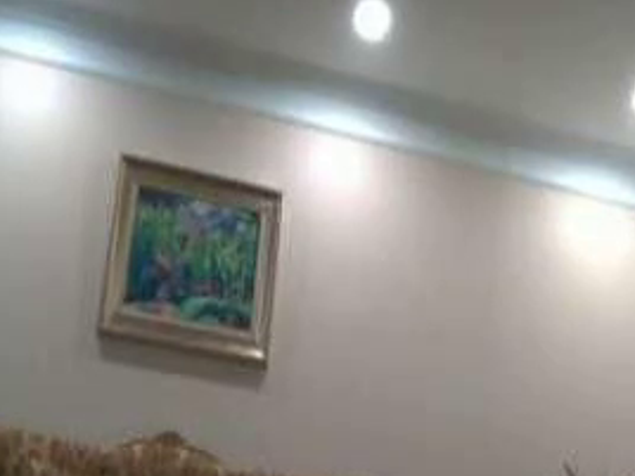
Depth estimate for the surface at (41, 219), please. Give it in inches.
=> 135.2 inches
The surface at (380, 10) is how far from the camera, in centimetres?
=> 348.3 centimetres
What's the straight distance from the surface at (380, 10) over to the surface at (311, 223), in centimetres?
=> 80.4 centimetres
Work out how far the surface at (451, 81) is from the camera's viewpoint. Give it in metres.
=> 3.867 metres
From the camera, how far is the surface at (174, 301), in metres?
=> 3.489 metres
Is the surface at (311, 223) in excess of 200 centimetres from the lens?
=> Yes
